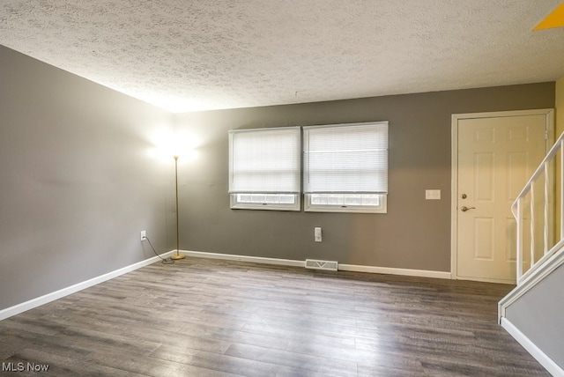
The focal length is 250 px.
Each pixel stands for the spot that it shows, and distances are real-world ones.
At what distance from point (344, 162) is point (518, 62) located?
2.08 meters

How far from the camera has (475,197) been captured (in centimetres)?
330

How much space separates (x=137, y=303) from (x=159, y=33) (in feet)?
8.68

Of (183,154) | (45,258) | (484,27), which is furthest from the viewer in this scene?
(183,154)

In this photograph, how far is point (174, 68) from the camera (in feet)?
9.06

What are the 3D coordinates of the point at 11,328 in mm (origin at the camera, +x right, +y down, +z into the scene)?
(-2360, 1217, 2209)

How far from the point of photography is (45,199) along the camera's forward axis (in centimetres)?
266

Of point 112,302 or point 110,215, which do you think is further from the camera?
point 110,215

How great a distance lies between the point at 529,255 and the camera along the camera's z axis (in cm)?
314

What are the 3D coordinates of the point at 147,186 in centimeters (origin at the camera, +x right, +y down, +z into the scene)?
(-209, -3, 394)

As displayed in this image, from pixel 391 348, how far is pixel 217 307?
1.64 metres

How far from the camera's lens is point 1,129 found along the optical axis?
7.63 feet

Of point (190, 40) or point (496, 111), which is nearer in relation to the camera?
point (190, 40)

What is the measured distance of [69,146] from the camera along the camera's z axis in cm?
288

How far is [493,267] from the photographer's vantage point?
324 centimetres

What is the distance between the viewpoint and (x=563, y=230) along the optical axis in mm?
1870

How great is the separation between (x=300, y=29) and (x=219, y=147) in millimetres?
2588

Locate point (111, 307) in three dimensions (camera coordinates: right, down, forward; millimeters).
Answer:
(-1748, 1224, 2600)

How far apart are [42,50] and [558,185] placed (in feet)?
18.7

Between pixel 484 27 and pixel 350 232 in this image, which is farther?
pixel 350 232

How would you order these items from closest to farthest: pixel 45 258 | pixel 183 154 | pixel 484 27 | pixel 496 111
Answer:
pixel 484 27, pixel 45 258, pixel 496 111, pixel 183 154

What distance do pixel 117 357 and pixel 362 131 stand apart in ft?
11.8

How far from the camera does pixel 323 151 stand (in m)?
3.77
